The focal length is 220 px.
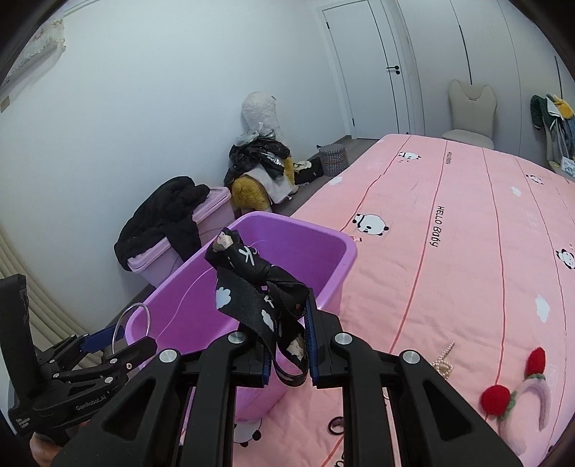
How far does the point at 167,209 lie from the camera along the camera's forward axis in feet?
3.10

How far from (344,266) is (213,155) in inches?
62.67

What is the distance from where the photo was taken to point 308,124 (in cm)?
223.1

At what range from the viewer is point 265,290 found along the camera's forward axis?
0.10 m

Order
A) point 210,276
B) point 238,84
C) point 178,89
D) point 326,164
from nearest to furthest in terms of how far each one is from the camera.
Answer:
point 210,276 → point 178,89 → point 238,84 → point 326,164

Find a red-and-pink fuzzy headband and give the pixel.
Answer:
(518, 406)

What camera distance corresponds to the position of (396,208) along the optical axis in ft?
2.13

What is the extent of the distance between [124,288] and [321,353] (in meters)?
1.74

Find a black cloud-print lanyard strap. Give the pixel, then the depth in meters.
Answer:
(252, 287), 0.090 meters

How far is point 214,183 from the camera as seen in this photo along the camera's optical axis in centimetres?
164.4

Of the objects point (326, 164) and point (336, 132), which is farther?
point (336, 132)

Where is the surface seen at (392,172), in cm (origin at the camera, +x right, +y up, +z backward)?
(43.5, 30.3, -82.1)

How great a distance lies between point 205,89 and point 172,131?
0.42 meters

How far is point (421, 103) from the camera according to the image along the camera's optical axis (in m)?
1.46

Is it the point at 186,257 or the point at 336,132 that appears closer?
the point at 186,257

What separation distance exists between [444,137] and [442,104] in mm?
558

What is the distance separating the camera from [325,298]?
0.27 meters

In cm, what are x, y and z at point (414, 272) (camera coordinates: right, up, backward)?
(29.7, -6.5, -46.0)

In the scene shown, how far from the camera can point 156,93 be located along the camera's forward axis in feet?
3.41
